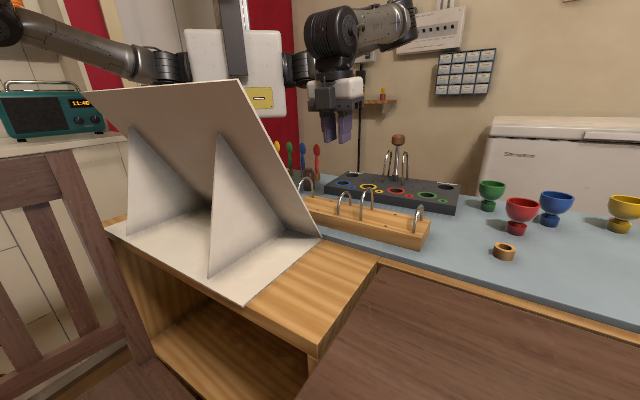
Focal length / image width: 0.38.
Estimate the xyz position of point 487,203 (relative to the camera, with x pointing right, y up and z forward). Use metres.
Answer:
(0.346, -0.007, 0.536)

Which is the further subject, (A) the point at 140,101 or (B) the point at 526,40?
(B) the point at 526,40

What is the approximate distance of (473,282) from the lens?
1.165ft

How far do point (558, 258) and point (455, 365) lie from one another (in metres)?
0.271

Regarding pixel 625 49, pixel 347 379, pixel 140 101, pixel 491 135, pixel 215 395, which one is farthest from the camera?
pixel 625 49

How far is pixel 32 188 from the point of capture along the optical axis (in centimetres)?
42.5

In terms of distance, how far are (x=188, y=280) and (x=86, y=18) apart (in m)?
1.459

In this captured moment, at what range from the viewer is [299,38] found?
225.5cm

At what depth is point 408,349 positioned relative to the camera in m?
0.269

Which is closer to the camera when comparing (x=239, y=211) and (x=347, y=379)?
(x=347, y=379)

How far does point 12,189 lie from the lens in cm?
41.0

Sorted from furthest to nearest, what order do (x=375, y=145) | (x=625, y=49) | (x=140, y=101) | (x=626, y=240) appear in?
(x=375, y=145) → (x=625, y=49) → (x=626, y=240) → (x=140, y=101)

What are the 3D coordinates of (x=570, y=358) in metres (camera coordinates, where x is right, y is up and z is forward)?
(0.247, -0.156, 0.256)

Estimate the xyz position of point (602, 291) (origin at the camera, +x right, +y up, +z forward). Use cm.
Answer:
(35.0, -11.3, 32.2)

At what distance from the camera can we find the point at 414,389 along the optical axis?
0.233m

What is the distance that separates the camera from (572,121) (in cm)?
122.5

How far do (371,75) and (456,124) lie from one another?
74.3 cm

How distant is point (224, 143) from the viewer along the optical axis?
1.178 feet

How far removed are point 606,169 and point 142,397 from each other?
170.7 cm

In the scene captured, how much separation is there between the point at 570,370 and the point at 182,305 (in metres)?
0.846

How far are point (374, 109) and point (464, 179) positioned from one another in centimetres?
87.8

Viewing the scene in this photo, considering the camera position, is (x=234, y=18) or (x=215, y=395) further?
(x=234, y=18)

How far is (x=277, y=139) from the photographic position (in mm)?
2341
